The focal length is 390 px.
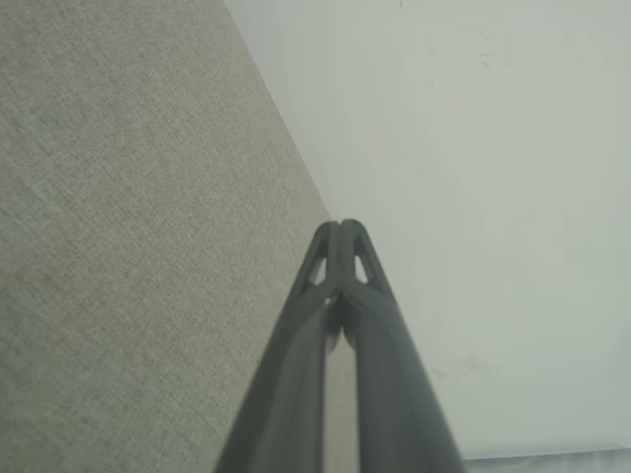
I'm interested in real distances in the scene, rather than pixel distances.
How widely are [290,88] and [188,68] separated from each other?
0.334m

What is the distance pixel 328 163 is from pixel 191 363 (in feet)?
1.578

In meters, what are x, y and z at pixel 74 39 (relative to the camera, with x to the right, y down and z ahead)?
(-0.117, -0.096, 0.190)

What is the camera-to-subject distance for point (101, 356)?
176 mm

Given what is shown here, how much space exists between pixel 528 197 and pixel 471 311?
0.297 meters

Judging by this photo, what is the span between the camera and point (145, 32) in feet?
0.783

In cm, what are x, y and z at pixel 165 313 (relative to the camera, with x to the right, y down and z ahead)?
(-7.6, 3.9, 21.0)

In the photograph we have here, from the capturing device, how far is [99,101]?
19.7 centimetres

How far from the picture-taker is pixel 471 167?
622 mm

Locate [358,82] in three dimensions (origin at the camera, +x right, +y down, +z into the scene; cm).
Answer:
(6.3, -23.2, 56.5)

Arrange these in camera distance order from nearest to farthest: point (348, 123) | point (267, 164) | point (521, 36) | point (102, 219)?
point (102, 219)
point (267, 164)
point (521, 36)
point (348, 123)

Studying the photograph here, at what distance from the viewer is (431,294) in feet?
2.659

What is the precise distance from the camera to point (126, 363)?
7.32 inches

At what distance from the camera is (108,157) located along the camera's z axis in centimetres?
19.6

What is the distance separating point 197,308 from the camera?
231 mm

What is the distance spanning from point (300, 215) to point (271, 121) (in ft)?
0.327

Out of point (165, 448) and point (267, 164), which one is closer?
point (165, 448)

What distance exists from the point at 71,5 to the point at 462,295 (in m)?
0.780

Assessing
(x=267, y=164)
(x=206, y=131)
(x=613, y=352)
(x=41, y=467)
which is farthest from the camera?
(x=613, y=352)

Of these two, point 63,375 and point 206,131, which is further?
point 206,131

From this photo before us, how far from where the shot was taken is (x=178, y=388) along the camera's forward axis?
0.687 ft

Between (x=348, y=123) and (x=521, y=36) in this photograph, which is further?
(x=348, y=123)

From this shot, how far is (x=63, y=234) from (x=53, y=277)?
0.059 feet
